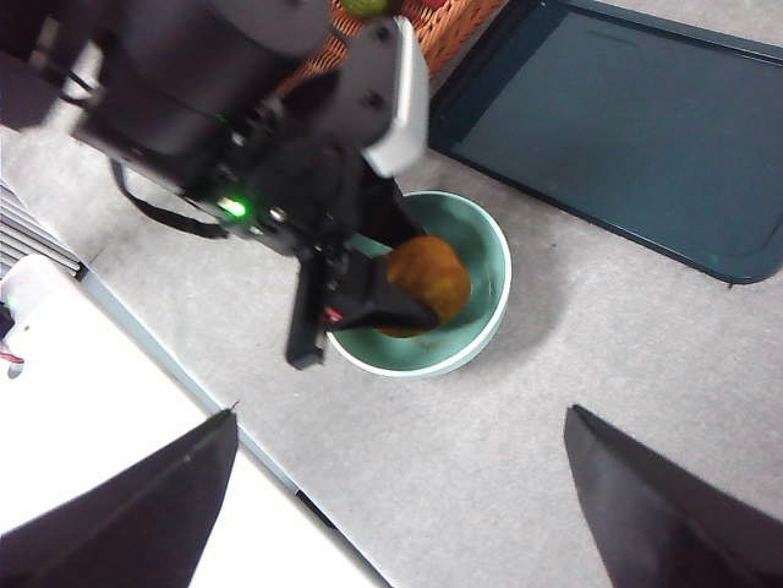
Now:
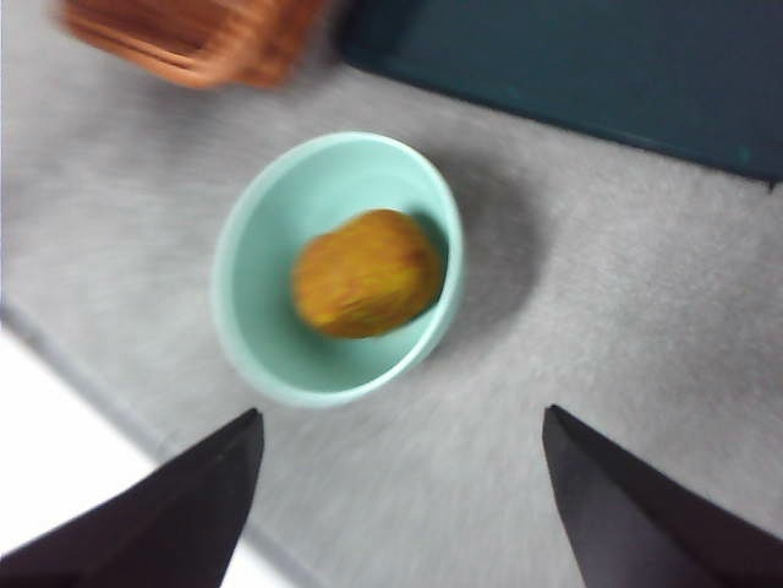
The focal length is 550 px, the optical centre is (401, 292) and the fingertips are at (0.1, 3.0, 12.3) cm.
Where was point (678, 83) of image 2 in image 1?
[673, 203]
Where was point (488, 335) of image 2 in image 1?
[511, 359]
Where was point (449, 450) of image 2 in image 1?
[468, 441]
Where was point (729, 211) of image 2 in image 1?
[699, 298]
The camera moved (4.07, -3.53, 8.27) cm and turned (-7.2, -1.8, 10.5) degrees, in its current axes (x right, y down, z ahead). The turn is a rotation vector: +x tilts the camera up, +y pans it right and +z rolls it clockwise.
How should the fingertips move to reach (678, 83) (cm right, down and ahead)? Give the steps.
Same point in image 1: (673, 203)
Lens distortion: small
Corrected for the turn = (673, 203) rotated by (7.2, 1.8, -10.5) degrees = (676, 76)
Parallax in y = 76 - 83 = -7 px, too small to triangulate
Depth: about 24.8 cm
Right of the camera: about 12.4 cm
Down from the camera: about -9.3 cm
Offset = (right, down, depth) - fingertips = (12.4, -9.3, 24.8) - (0.1, 3.0, 12.3) = (12.3, -12.3, 12.5) cm
Between the fingers? no
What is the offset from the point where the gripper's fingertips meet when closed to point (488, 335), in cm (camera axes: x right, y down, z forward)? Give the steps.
Same point in image 1: (511, 359)
Lens distortion: small
Corrected for the turn = (511, 359) rotated by (7.2, 1.8, -10.5) degrees = (533, 267)
Parallax in y = 267 - 335 = -68 px
Pixels from centre = 267 - 292 = -25 px
Depth = (focal length * move down - pixels from centre * move ahead) / parallax = (550 * (-3.53) - (-25) * 8.27) / (-68) = (-1941.5 - (-206.75)) / (-68) = -1734.75 / (-68) = 25.5 cm
Right of the camera = (x - centre x) * depth / focal length = (488 - 401) * 25.5 / 550 = 4.0 cm
Down from the camera = (y - centre y) * depth / focal length = (335 - 292) * 25.5 / 550 = 2.0 cm
Offset = (right, down, depth) - fingertips = (4.0, 2.0, 25.5) - (0.1, 3.0, 12.3) = (3.9, -1.0, 13.2) cm
Between the fingers? no
